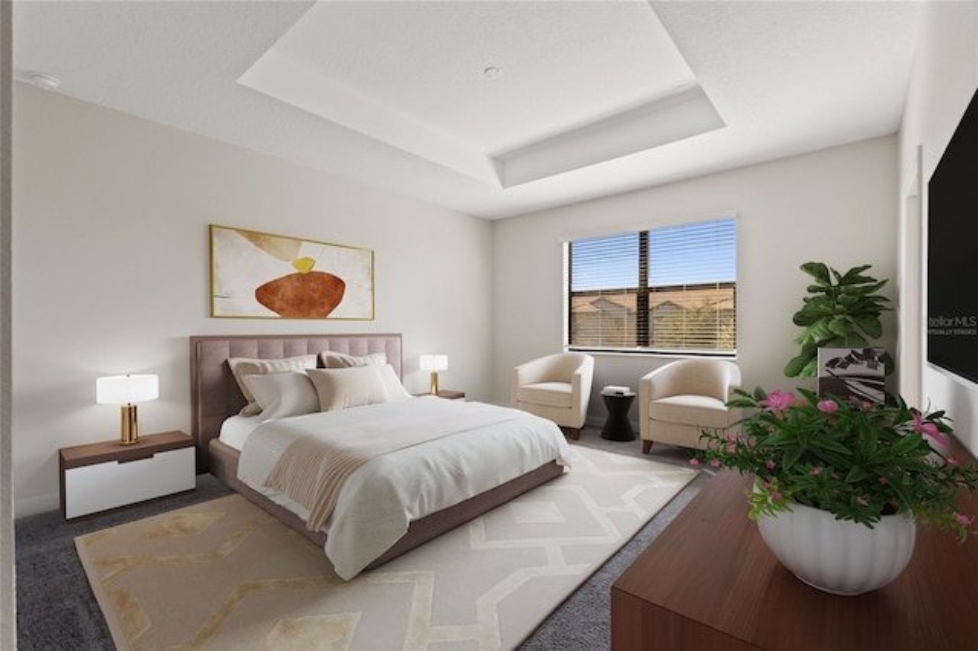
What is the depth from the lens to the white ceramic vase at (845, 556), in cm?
80.9
